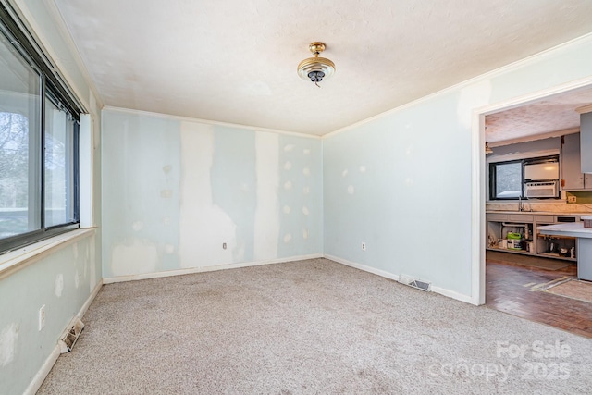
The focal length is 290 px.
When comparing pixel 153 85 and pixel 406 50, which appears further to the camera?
pixel 153 85

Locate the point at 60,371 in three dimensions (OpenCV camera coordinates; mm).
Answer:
(-1526, 1127, 1880)

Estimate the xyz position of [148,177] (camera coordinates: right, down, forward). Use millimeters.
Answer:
(-2104, -290, 4137)

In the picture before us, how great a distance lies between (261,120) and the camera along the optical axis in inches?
178

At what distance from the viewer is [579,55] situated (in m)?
2.30

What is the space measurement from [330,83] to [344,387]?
274 centimetres

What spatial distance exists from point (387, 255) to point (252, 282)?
6.29ft

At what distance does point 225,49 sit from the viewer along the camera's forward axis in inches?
95.2

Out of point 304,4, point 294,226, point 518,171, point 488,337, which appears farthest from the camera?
point 518,171

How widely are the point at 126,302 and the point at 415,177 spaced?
3690mm

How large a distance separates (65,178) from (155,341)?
178cm

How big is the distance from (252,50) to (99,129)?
8.37 feet

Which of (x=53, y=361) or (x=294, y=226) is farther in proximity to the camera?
(x=294, y=226)

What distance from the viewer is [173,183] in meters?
4.29

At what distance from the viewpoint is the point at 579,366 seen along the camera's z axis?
1.90m

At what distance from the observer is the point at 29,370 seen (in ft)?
5.33

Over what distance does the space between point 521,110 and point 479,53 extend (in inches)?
90.4

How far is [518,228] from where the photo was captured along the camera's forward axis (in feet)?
20.6

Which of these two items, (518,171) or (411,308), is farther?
(518,171)

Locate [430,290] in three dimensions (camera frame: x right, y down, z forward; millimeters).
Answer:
(1590, 1093, 3428)

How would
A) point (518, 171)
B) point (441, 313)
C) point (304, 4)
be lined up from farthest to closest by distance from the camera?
point (518, 171) → point (441, 313) → point (304, 4)

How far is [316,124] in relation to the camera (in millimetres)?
4727

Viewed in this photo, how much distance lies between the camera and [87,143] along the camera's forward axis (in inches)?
124
